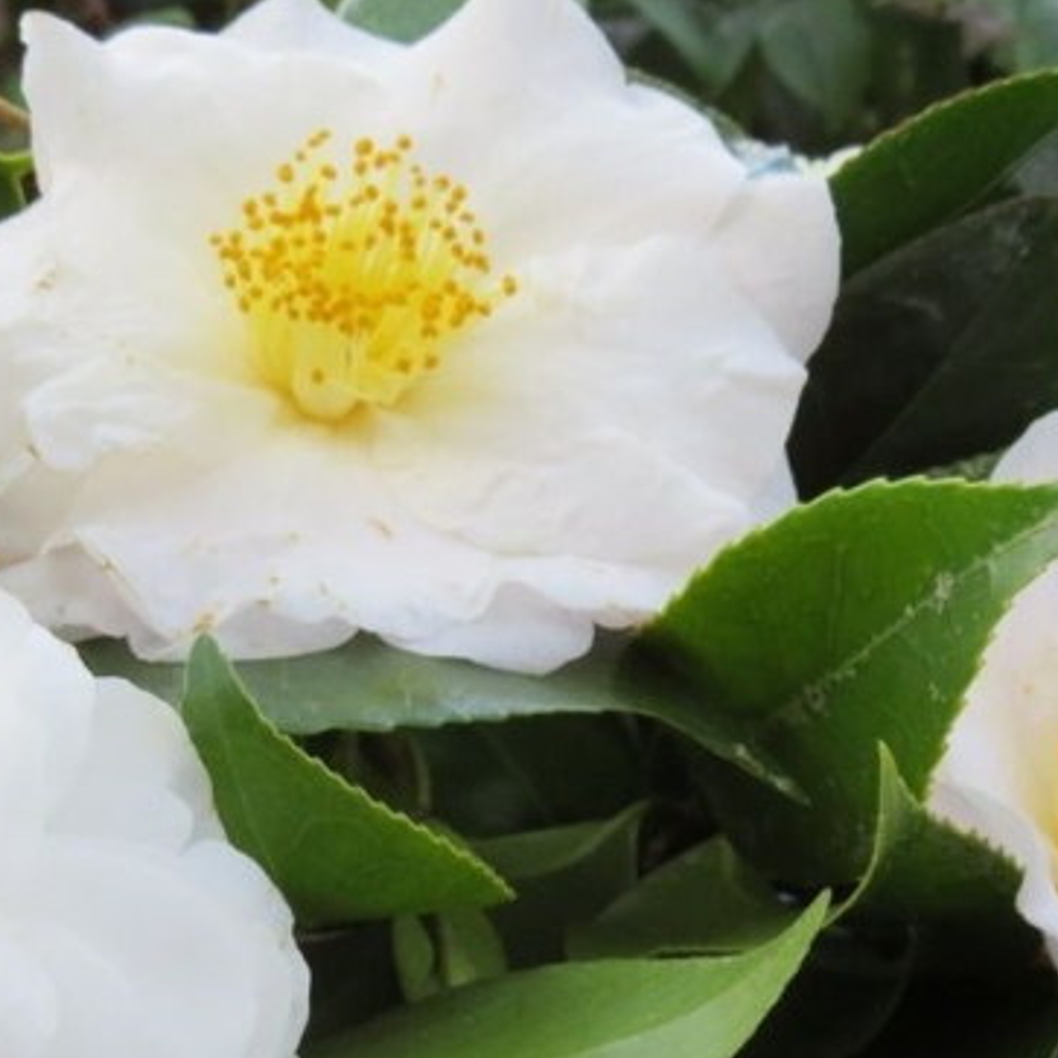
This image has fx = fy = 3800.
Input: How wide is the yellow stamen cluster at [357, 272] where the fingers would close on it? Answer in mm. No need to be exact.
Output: 27 millimetres.
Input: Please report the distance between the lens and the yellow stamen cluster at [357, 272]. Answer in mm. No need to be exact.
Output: 380 millimetres.
